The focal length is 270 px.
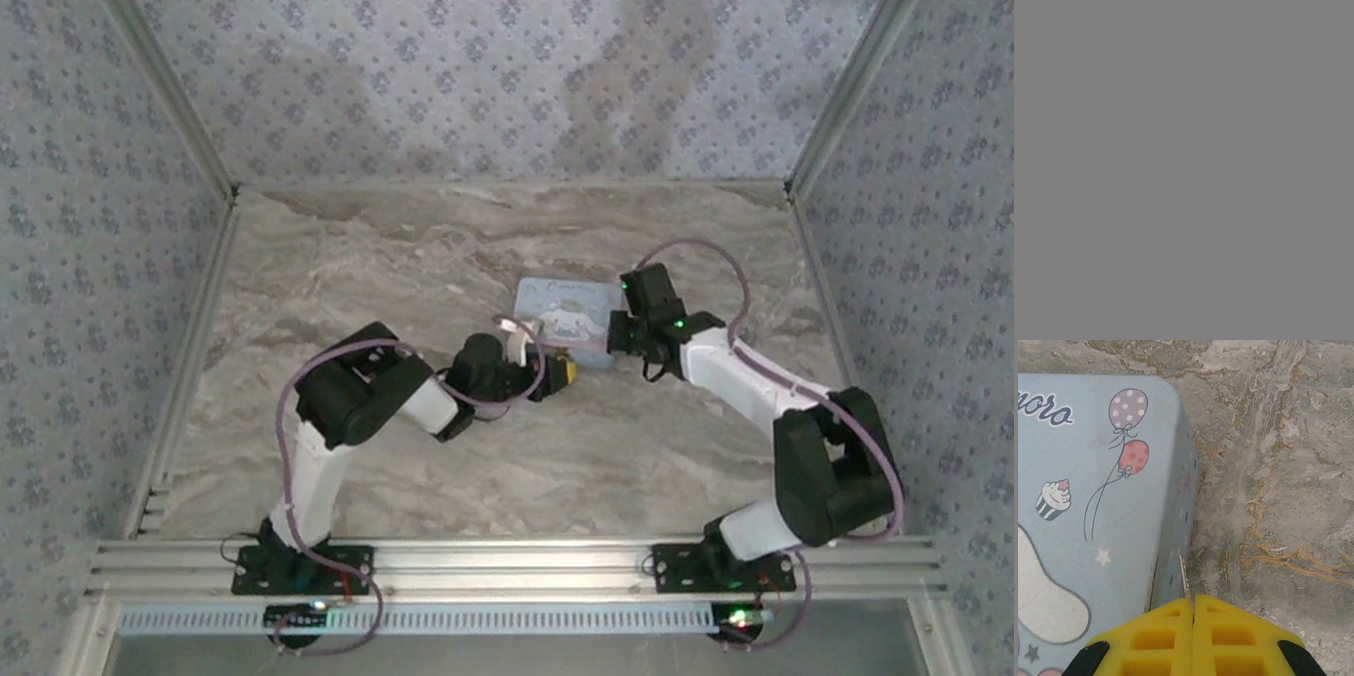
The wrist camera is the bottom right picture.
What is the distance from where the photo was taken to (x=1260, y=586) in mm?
167

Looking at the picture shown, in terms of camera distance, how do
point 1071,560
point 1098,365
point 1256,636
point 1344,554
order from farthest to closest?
point 1098,365 > point 1344,554 > point 1071,560 > point 1256,636

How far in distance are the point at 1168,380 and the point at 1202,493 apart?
0.088 m

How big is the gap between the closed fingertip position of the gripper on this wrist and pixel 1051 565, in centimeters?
5.4

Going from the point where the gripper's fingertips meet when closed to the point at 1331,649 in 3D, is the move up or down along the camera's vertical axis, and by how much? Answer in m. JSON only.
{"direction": "down", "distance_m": 0.047}

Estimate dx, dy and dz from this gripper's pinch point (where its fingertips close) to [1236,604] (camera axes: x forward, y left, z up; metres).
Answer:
(0.073, -0.029, -0.024)

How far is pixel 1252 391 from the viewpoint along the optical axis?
0.618 ft

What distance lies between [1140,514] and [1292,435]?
0.128 m

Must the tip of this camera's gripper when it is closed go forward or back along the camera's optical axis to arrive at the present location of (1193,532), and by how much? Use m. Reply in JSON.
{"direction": "forward", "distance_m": 0.083}

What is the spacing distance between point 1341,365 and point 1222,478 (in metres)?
0.114

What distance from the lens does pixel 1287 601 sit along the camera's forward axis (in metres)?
0.163

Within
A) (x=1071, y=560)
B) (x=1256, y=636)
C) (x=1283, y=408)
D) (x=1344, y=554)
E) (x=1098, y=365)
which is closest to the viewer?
(x=1256, y=636)

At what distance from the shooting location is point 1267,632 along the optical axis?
0.219 feet

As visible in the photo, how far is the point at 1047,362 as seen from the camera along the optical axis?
0.213 metres

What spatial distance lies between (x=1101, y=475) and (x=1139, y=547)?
0.104ft

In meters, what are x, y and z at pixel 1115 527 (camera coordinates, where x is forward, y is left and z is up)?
(0.102, 0.026, -0.007)

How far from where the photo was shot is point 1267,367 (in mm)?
190

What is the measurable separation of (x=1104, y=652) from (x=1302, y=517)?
0.475 feet

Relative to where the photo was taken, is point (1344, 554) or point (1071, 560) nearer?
point (1071, 560)

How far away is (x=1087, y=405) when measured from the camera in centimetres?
11.3

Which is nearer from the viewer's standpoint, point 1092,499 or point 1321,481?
point 1092,499

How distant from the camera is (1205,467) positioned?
0.600 feet

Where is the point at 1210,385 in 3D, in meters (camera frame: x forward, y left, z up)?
(0.193, -0.018, 0.087)

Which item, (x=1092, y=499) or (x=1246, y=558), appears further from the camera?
(x=1246, y=558)

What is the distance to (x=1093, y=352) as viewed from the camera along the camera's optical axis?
20.9 cm

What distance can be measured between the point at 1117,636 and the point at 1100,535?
43mm

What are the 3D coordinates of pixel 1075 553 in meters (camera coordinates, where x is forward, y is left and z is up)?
(0.101, 0.041, -0.017)
